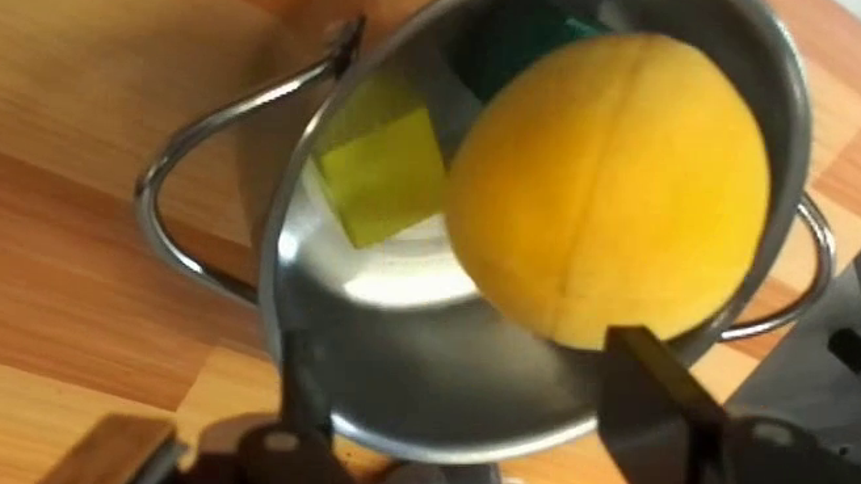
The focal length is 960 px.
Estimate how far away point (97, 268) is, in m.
0.27
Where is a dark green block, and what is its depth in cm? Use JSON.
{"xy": [523, 38], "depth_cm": 23.7}
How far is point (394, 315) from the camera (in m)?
0.28
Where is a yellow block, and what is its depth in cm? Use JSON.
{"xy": [383, 177], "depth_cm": 23.8}
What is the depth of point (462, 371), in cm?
26.9
